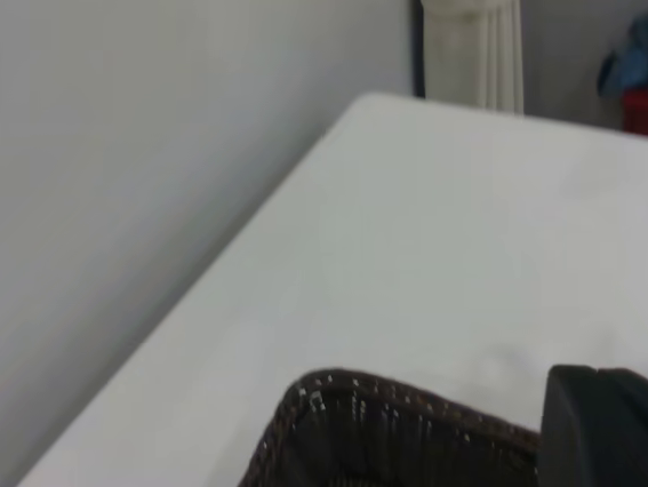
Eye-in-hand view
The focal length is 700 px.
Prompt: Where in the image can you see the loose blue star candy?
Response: loose blue star candy not found

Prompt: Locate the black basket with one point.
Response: column 380, row 456

